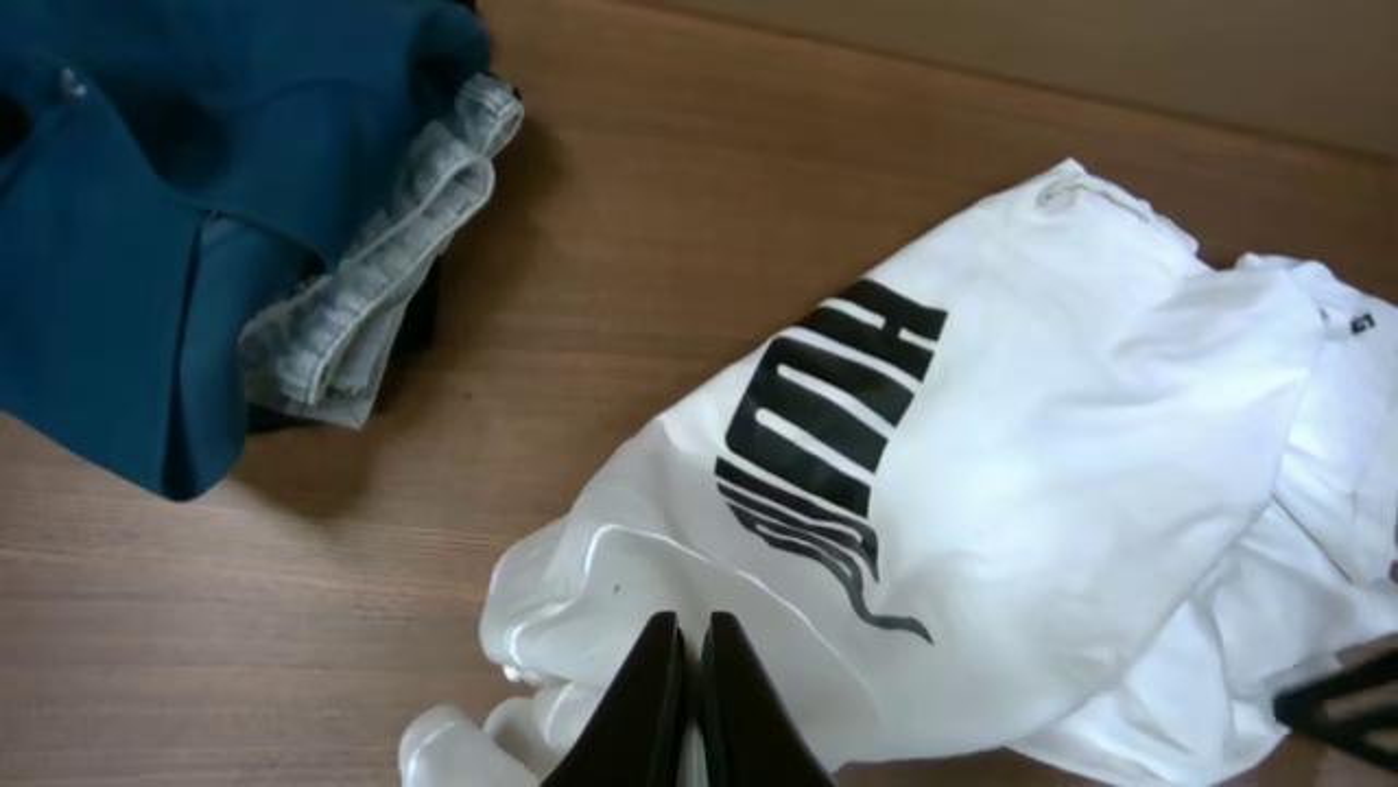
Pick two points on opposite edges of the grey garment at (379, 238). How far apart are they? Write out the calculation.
Physical size ≈ 17.6 cm
Endpoints: (284, 411), (464, 86)
Size in pixels = √((464 − 284)² + (411 − 86)²) = 372 px
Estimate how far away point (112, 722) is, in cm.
29.7
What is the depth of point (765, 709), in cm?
6.7
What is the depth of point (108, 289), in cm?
23.7
